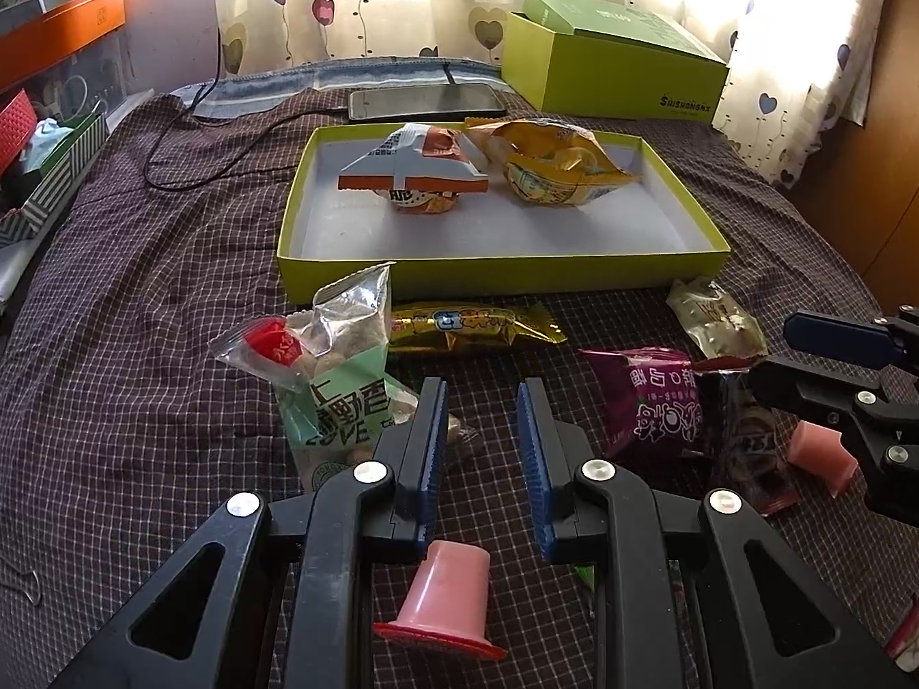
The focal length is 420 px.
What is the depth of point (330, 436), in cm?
13.9
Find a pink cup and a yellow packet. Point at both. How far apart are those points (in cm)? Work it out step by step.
Pink cup: at (445, 603), depth ≈ 10.7 cm
Yellow packet: at (453, 326), depth ≈ 19.7 cm
Gap across the image ≈ 8.4 cm
Depth gap = 19.7 - 10.7 = 9.0 cm
Distance = √(gap across the image² + depth gap²) = √(8.4² + 9.0²) = 12.3 cm
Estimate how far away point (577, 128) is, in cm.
27.4
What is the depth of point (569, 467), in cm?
8.2
